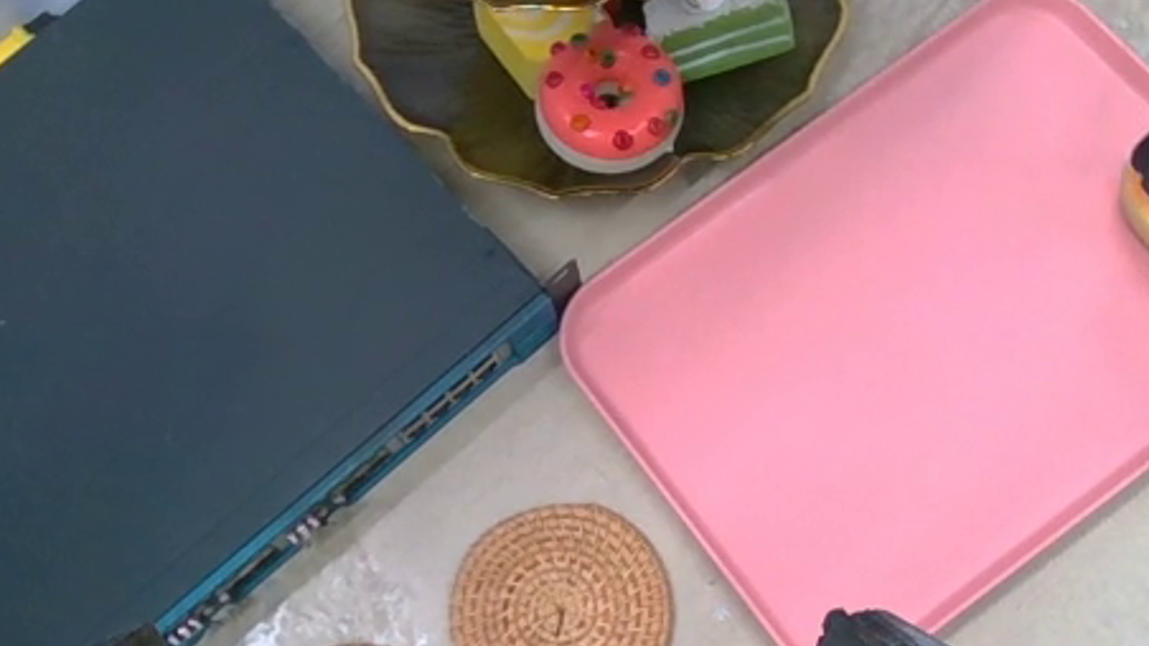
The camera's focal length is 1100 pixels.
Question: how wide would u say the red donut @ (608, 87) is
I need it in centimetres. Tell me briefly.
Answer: The true width of the red donut @ (608, 87) is 6.6 centimetres.

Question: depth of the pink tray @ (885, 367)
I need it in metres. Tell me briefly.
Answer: In this image, the depth of the pink tray @ (885, 367) is roughly 0.501 metres.

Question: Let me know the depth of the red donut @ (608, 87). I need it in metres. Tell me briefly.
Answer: The red donut @ (608, 87) lies at roughly 0.496 metres from the camera.

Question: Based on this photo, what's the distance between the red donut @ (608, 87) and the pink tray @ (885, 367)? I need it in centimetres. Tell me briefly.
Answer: As the crow flies, the red donut @ (608, 87) to the pink tray @ (885, 367) is 18.0 centimetres.

